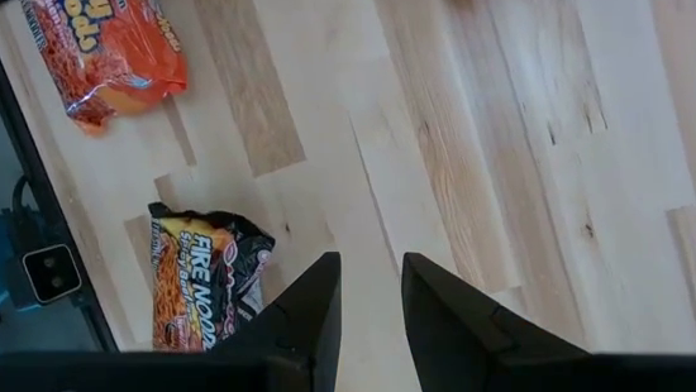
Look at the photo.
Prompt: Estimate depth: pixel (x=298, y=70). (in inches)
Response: 12.5 in

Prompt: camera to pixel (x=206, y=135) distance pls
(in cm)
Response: 33.2 cm

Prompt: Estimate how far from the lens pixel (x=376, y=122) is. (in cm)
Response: 31.6 cm

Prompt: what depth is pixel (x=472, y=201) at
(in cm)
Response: 31.7 cm

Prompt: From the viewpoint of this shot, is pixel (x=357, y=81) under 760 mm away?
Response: yep

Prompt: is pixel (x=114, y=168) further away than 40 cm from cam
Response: nope

